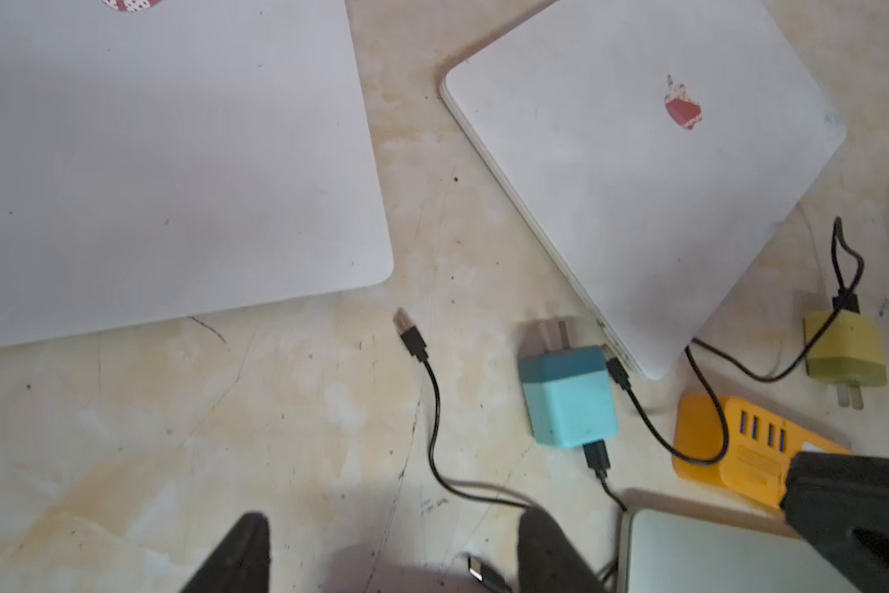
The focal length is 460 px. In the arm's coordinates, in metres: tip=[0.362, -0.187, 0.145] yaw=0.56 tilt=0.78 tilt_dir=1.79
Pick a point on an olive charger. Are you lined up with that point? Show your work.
Olive charger: pixel (844, 353)
Going straight down, the gripper lands at: (299, 461)
Gap right in the picture ≈ 0.356 m
Gap up in the picture ≈ 0.055 m
Picture right, in the arm's axes = (cos(yaw), sin(yaw)) = (cos(0.56), sin(0.56)) = (0.847, 0.531)
Picture up, in the arm's axes = (-sin(yaw), cos(yaw)) = (-0.531, 0.847)
Move = gap right × picture right + gap up × picture up = 0.356 × (0.847, 0.531) + 0.055 × (-0.531, 0.847) = (0.272, 0.236) m
New position = tip + move = (0.362, -0.187) + (0.272, 0.236) = (0.634, 0.049) m
Distance to move = √(0.272² + 0.236²) = 0.360 m
Lined up (within 0.02 m)? 0.360 ≥ 0.02, so no
